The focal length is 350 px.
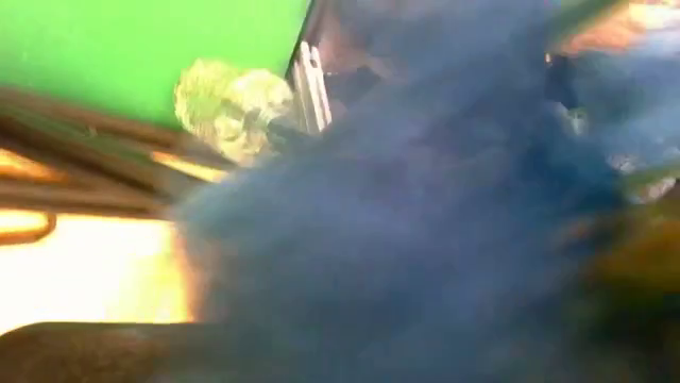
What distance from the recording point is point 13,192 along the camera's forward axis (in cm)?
19.1

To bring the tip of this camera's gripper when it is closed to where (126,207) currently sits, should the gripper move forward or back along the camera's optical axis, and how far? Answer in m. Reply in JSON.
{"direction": "forward", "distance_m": 0.144}

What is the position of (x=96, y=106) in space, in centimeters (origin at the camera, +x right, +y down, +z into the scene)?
(-17.2, -6.1, 23.7)

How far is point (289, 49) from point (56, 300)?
27.9 centimetres

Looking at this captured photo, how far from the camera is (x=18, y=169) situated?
19.8cm

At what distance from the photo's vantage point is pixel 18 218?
0.217m

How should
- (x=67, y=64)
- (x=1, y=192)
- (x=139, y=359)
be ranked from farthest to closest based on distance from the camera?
(x=67, y=64) > (x=1, y=192) > (x=139, y=359)

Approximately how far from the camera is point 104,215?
24.5 cm

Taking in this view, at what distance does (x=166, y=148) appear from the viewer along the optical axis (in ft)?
0.860

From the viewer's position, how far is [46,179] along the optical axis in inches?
8.22

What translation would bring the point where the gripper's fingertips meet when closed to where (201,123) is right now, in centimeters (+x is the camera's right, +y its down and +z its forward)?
(-12.5, -7.6, 16.7)

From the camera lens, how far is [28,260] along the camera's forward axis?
0.760 feet

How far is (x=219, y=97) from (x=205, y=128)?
0.027 metres

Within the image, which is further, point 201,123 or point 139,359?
point 201,123

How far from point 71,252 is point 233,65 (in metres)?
0.190

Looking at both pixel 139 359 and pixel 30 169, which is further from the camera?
pixel 30 169

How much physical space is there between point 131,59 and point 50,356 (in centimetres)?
26.4

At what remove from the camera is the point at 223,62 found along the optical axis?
0.931 ft

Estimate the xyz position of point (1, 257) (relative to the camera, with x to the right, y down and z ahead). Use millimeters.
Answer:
(-220, 41, 220)

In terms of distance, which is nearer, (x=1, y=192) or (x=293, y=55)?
(x=1, y=192)

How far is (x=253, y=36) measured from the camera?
0.967 ft

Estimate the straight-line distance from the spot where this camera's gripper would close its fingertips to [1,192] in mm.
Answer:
214

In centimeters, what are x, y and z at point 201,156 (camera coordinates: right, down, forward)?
(-11.7, -3.1, 28.3)

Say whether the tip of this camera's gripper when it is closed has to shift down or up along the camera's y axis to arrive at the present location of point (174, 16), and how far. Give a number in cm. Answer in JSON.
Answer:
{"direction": "up", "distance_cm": 14.9}

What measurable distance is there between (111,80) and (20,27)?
0.163ft

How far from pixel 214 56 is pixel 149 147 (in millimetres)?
90

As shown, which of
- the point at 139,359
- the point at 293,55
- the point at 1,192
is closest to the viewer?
the point at 139,359
